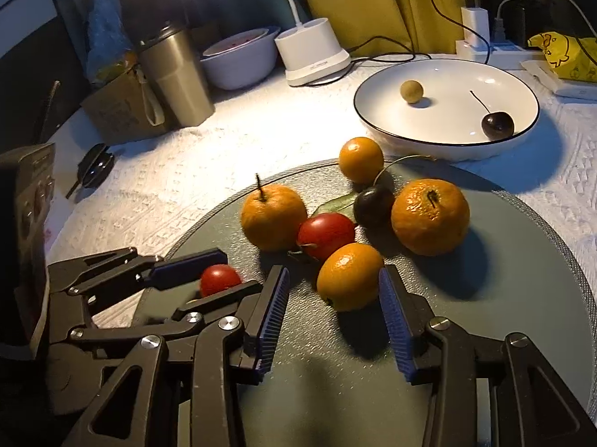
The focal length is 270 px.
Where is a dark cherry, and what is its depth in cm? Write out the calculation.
Location: (373, 203)
Opposite edges: (368, 227), (378, 185)
Size in the image = √((378 − 368)² + (227 − 185)²) = 43 px
True size ≈ 2.5 cm
Distance from the camera = focal length × true size ÷ size in the image = 270 × 2.5 ÷ 43 = 15.7 cm
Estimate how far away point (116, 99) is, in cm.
33.1
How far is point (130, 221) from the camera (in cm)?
24.9
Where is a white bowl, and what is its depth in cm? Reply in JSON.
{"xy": [444, 126], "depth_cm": 22.6}
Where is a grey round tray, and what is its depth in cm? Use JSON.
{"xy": [333, 417], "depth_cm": 10.0}
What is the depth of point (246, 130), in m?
0.311
